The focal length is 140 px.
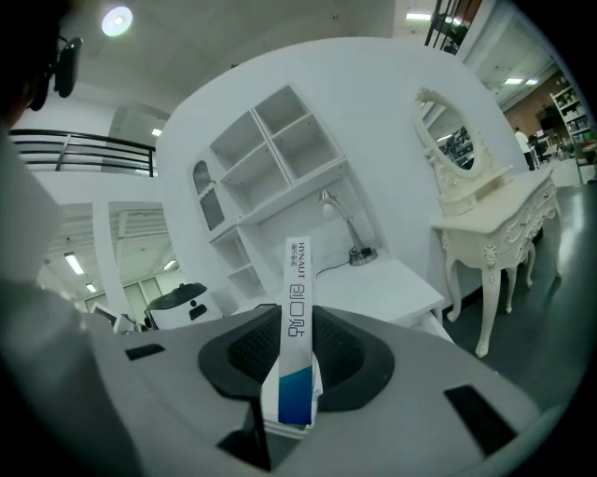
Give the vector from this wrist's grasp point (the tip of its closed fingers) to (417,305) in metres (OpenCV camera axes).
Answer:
(0.299, 0.113, 0.159)

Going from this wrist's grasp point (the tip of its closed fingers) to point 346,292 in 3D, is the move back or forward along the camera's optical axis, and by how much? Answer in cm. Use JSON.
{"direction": "forward", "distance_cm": 40.7}

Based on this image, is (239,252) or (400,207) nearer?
(400,207)

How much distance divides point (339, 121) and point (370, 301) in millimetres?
1012

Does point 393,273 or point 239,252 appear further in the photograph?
point 239,252

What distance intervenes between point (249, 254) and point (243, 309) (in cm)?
35.7

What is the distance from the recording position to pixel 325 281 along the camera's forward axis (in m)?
0.715

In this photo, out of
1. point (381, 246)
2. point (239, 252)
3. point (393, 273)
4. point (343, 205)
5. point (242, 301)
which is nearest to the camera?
point (393, 273)

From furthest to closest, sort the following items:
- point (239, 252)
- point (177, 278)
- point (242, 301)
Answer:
point (177, 278), point (239, 252), point (242, 301)

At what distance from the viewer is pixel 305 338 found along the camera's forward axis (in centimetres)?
9.2

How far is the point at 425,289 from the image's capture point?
29.4cm

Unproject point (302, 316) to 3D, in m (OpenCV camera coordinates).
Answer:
(0.003, 0.059, 0.098)

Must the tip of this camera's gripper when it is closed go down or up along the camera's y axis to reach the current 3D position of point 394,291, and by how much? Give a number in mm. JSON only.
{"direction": "down", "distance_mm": 112}

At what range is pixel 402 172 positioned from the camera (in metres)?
0.694

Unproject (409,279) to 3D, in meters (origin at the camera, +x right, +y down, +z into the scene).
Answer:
(0.362, 0.135, 0.379)

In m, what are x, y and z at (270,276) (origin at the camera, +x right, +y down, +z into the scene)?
(-0.184, 0.250, 0.884)

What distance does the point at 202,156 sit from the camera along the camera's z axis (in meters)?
0.822

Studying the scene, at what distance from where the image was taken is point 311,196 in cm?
88.5

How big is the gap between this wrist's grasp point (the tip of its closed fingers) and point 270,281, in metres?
0.801

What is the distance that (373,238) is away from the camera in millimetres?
805

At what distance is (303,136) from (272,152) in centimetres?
23.6

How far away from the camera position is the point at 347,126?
732 millimetres

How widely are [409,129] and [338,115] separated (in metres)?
0.476

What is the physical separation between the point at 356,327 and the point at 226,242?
1100mm

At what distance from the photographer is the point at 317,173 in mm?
624

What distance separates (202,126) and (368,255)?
1.890 m

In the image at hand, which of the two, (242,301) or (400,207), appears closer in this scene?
(400,207)
